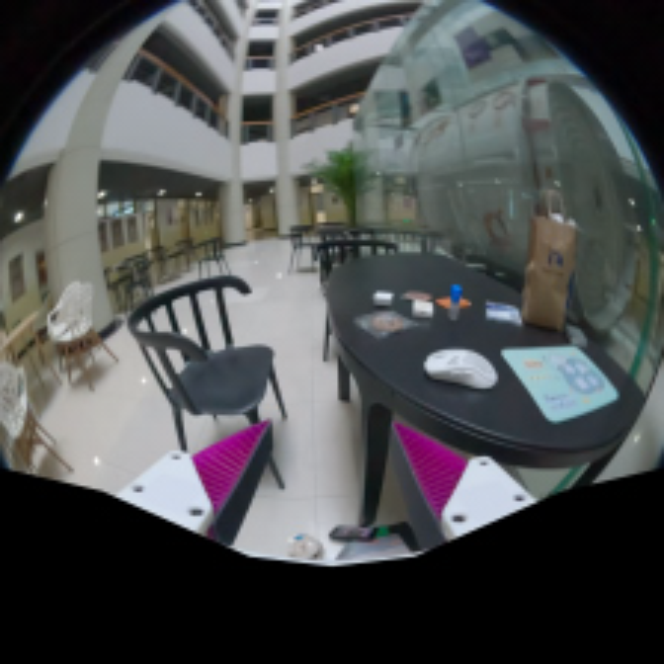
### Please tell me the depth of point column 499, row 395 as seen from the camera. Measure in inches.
13.2

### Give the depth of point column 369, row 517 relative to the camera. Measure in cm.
75.0

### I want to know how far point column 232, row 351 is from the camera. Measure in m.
1.122

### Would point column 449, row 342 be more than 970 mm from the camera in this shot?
no

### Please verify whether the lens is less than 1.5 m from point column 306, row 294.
no

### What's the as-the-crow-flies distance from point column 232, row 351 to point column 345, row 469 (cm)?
78.0

